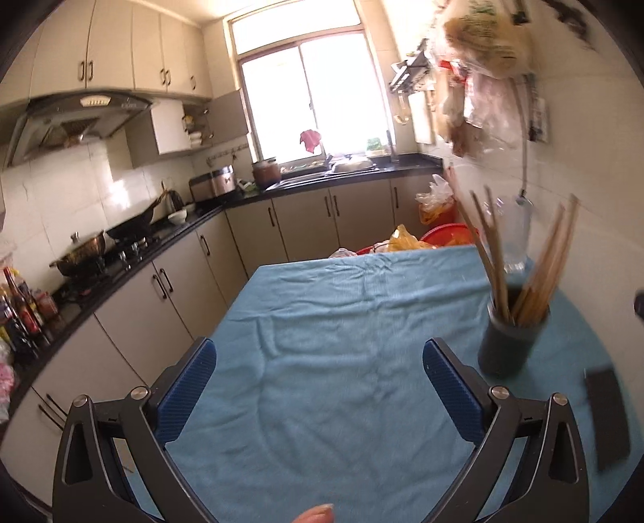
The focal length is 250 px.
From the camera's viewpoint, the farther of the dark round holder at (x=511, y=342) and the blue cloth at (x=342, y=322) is the blue cloth.
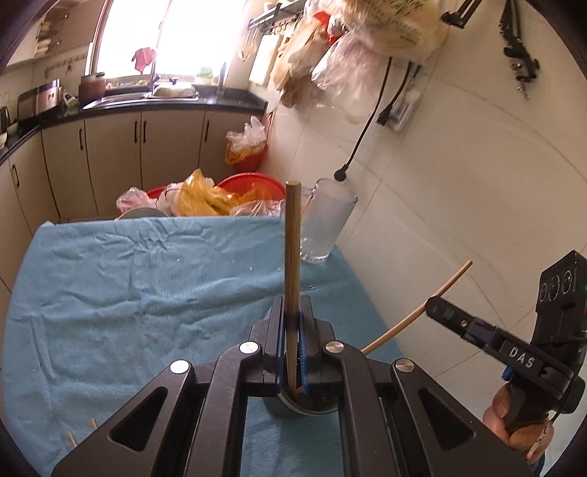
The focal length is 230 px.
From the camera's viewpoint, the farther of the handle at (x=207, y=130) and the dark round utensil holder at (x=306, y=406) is the handle.
